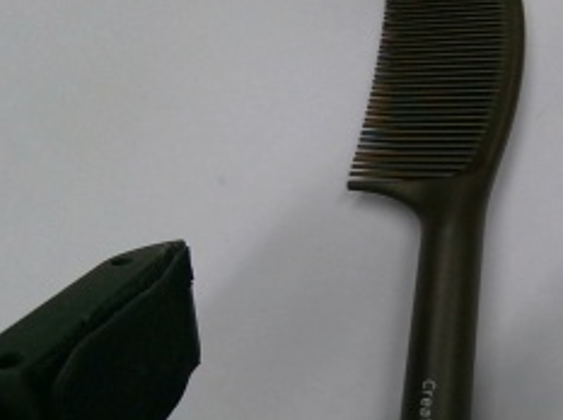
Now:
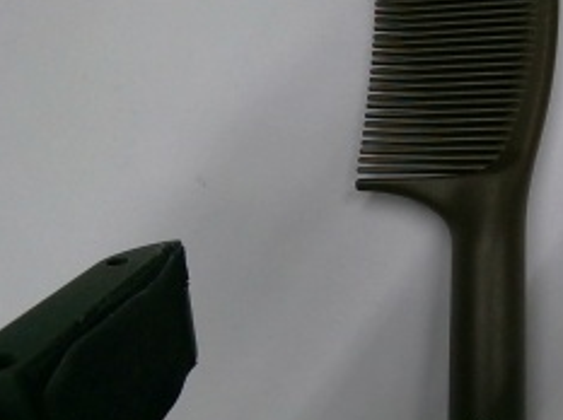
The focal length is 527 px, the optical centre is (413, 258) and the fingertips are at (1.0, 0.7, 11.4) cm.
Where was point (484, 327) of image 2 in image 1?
[442, 295]
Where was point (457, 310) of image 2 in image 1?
[421, 287]
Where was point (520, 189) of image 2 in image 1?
[482, 190]
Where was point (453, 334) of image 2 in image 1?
[415, 307]
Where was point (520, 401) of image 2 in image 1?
[470, 362]
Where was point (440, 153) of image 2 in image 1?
[421, 157]
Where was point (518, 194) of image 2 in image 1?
[480, 193]
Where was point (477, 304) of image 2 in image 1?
[437, 282]
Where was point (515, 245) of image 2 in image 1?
[473, 234]
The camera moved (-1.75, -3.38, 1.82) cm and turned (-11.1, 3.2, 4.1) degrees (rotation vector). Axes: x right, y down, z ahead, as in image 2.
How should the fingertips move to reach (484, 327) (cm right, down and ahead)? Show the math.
In image 1: (442, 295)
Lens distortion: small
With the camera's turn undone = (442, 295) rotated by (11.1, -3.2, -4.1) degrees = (411, 191)
Disparity in y = 191 - 327 = -136 px
Pixels from centre = 191 - 258 = -67 px
Depth = (focal length * move down - pixels from centre * move ahead) / disparity = (527 * (-3.38) - (-67) * 1.82) / (-136) = (-1781.26 - (-121.94)) / (-136) = -1659.32 / (-136) = 12.2 cm
Right of the camera = (x - centre x) * depth / focal length = (484 - 413) * 12.2 / 527 = 1.6 cm
Down from the camera = (y - centre y) * depth / focal length = (327 - 258) * 12.2 / 527 = 1.6 cm
Offset = (right, down, depth) - fingertips = (1.6, 1.6, 12.2) - (1.0, 0.7, 11.4) = (0.6, 0.9, 0.8) cm
Between the fingers? maybe
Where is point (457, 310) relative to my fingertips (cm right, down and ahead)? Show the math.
In image 1: (421, 287)
Lens distortion: small
With the camera's turn undone = (421, 287) rotated by (11.1, -3.2, -4.1) degrees = (390, 185)
Disparity in y = 185 - 310 = -125 px
Pixels from centre = 185 - 258 = -73 px
Depth = (focal length * move down - pixels from centre * move ahead) / disparity = (527 * (-3.38) - (-73) * 1.82) / (-125) = (-1781.26 - (-132.86)) / (-125) = -1648.4 / (-125) = 13.2 cm
Right of the camera = (x - centre x) * depth / focal length = (457 - 413) * 13.2 / 527 = 1.1 cm
Down from the camera = (y - centre y) * depth / focal length = (310 - 258) * 13.2 / 527 = 1.3 cm
Offset = (right, down, depth) - fingertips = (1.1, 1.3, 13.2) - (1.0, 0.7, 11.4) = (0.1, 0.6, 1.8) cm
Between the fingers? no
